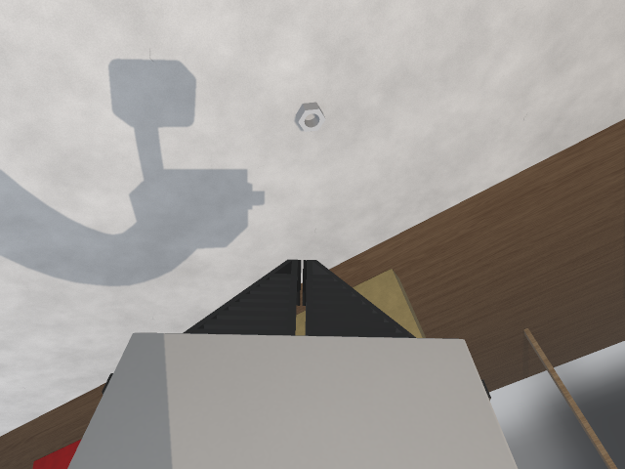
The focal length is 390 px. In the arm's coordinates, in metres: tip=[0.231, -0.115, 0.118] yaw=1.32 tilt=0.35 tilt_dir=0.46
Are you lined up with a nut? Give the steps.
Nut: at (312, 122)
Spot straight below the gripper: (242, 40)
Offset right in the picture ~ 0.050 m
Offset up in the picture ~ -0.066 m
Picture right, in the arm's axes = (cos(yaw), sin(yaw)) = (cos(1.32), sin(1.32)) = (0.248, 0.969)
Picture up, in the arm's axes = (-sin(yaw), cos(yaw)) = (-0.969, 0.248)
Move = offset right * picture right + offset up * picture up = 0.050 * (0.248, 0.969) + (-0.066) * (-0.969, 0.248) = (0.076, 0.032) m
New position = tip + move = (0.231, -0.115) + (0.076, 0.032) = (0.307, -0.083) m
Length of the move = sqrt(0.076**2 + 0.032**2) = 0.082 m
Lined up (within 0.02 m)? 0.082 >= 0.02, so no
